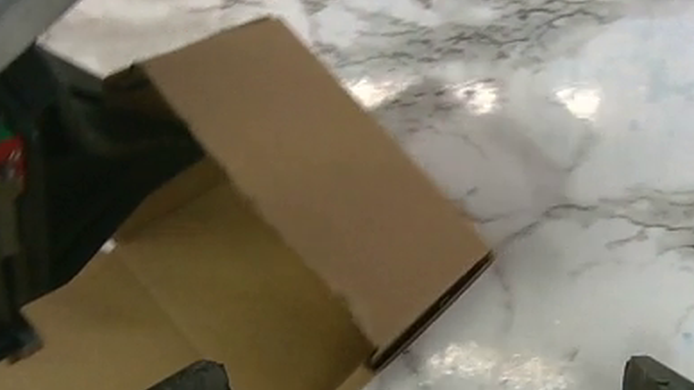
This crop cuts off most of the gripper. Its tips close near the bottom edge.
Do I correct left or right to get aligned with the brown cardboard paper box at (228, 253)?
left
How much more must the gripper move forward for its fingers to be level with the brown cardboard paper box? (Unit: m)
0.119
